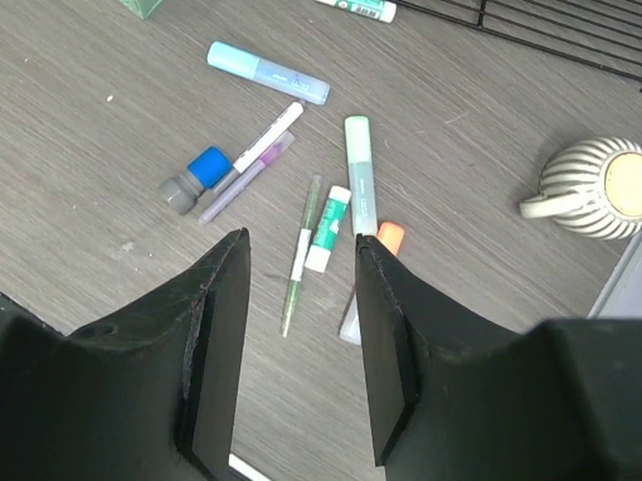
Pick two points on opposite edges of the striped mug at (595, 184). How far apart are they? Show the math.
True span: about 9.4 cm
Opposite edges: (581, 233), (609, 138)
Span in the image = sqrt((609 - 581)^2 + (233 - 138)^2) = 99 px
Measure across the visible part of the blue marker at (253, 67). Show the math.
True span: about 11.7 cm
Opposite edges: (209, 51), (327, 95)
Span in the image = sqrt((327 - 209)^2 + (95 - 51)^2) = 126 px
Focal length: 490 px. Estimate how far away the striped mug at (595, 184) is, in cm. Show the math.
Depth = focal length * true span / span in the image = 490 * 9.4 / 99 = 46.5 cm
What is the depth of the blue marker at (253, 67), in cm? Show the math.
Depth = focal length * true span / span in the image = 490 * 11.7 / 126 = 45.5 cm
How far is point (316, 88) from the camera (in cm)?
47.1
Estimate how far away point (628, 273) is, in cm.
53.6
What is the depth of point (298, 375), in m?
0.458
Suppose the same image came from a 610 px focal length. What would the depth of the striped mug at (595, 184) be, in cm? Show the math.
Depth = focal length * true span / span in the image = 610 * 9.4 / 99 = 57.9 cm
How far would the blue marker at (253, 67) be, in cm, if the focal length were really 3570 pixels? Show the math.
Depth = focal length * true span / span in the image = 3570 * 11.7 / 126 = 331.5 cm
